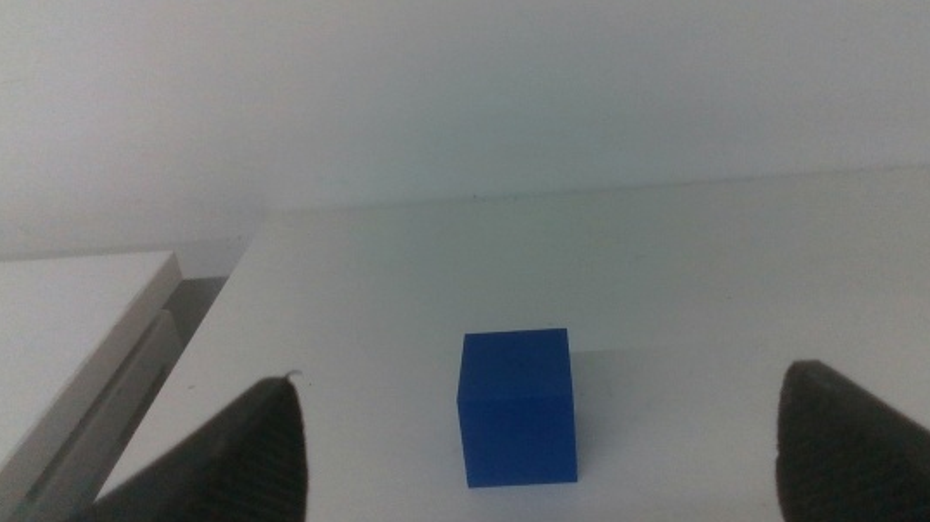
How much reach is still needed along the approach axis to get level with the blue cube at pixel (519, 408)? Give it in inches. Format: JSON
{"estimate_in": 7.4}

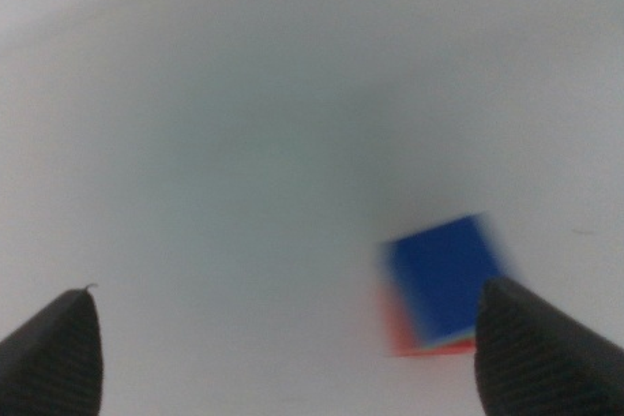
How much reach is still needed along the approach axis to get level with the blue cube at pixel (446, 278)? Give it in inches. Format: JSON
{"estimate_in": 5.7}

